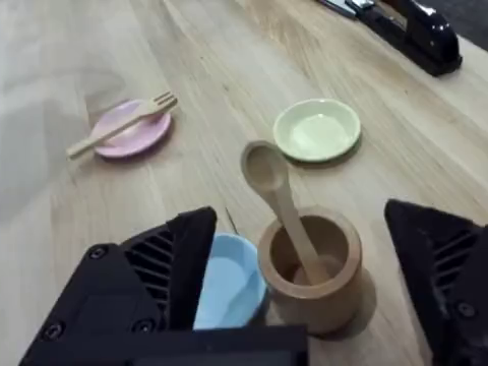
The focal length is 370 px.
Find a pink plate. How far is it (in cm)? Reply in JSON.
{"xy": [136, 138], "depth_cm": 36.3}
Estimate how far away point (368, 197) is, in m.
0.293
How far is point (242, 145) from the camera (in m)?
0.347
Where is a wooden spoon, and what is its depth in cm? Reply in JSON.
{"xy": [263, 161], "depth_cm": 20.6}
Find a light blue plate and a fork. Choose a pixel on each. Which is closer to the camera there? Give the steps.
Light blue plate: at (234, 290), depth ≈ 25.4 cm
Fork: at (157, 106), depth ≈ 37.1 cm
Compare the depths: 25.4 < 37.1
Closer: light blue plate
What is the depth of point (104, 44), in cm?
49.8
